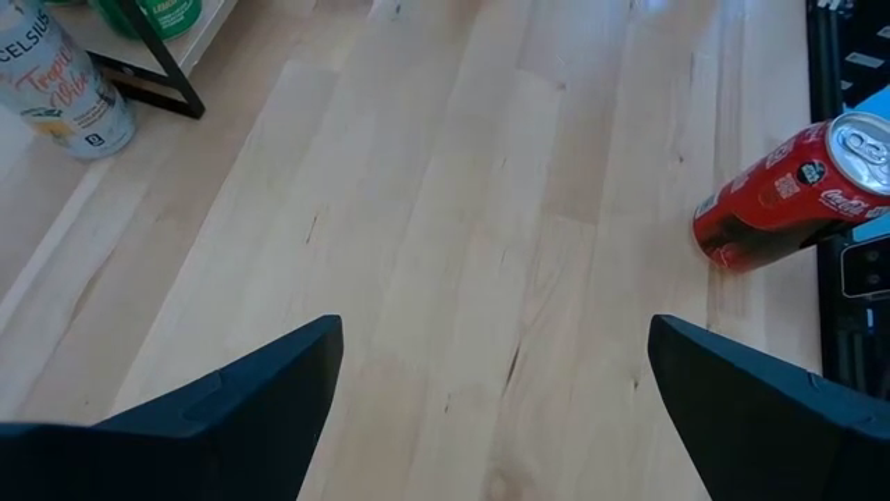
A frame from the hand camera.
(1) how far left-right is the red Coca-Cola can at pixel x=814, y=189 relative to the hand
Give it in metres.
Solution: The side offset from the fingertips to the red Coca-Cola can at pixel x=814, y=189 works out to 0.200 m right.
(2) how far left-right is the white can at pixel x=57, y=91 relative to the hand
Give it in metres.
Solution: The side offset from the fingertips to the white can at pixel x=57, y=91 works out to 0.246 m left.
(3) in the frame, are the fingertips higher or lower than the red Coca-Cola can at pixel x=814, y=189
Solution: The fingertips are lower in the frame.
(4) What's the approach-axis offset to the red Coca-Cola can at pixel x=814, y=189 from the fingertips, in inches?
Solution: To be level with the red Coca-Cola can at pixel x=814, y=189, the gripper must still advance 6.2 in.
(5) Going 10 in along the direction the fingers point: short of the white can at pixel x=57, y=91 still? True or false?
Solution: False
